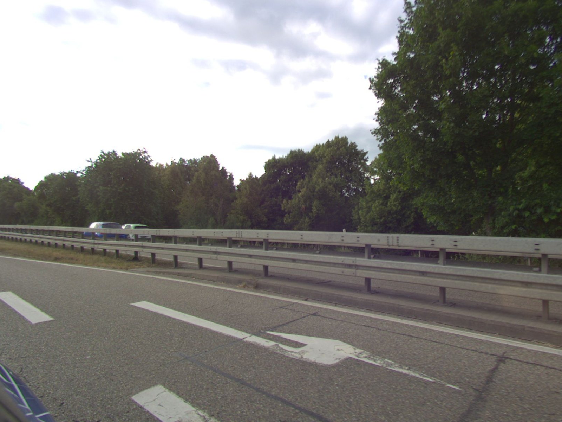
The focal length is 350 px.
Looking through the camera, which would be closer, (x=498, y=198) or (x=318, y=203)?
(x=498, y=198)

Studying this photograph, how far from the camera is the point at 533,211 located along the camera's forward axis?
13718mm

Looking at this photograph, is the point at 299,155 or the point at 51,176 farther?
the point at 51,176

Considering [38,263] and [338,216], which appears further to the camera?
[338,216]

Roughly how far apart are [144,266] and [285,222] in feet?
82.8

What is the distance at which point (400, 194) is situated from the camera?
28.1m

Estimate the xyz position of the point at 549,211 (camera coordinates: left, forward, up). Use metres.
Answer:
(-10.48, 13.35, -0.04)

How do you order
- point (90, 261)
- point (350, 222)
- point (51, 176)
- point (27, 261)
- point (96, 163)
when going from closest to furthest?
point (90, 261)
point (27, 261)
point (350, 222)
point (96, 163)
point (51, 176)

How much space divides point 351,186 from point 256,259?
36.2 meters

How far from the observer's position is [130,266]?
11.2 meters

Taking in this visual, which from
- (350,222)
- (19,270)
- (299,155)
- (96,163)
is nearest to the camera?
(19,270)

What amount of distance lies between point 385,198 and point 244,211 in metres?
18.0

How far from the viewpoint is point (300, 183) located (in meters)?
44.7

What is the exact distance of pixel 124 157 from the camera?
40472 mm

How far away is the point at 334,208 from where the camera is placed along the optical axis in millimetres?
39015

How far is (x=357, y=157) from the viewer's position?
41.9 metres

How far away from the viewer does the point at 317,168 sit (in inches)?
1446

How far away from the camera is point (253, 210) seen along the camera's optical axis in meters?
42.5

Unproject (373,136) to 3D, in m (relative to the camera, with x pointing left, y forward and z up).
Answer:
(-4.58, 17.10, 3.53)

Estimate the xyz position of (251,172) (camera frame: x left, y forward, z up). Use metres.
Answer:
(3.58, 43.57, 4.60)

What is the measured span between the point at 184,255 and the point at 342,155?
33516mm

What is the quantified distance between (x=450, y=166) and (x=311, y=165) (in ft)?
99.3

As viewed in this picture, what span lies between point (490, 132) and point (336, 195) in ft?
79.9
